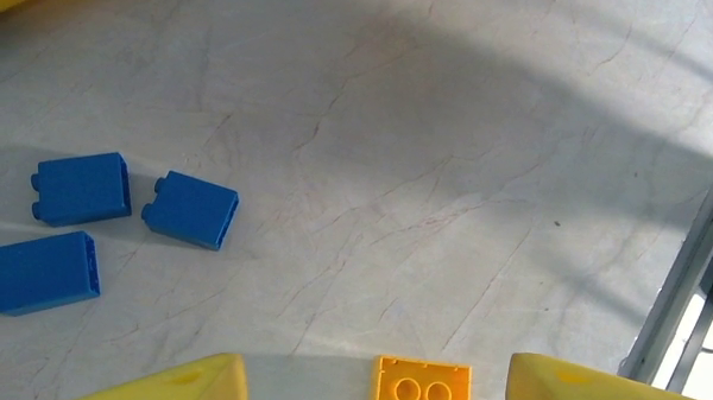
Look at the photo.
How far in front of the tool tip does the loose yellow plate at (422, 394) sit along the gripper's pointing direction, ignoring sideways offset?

9.7 centimeters

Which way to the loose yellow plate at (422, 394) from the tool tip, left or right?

Right

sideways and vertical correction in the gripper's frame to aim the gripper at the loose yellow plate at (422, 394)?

Right by 2.4 centimeters, then down by 11.4 centimeters

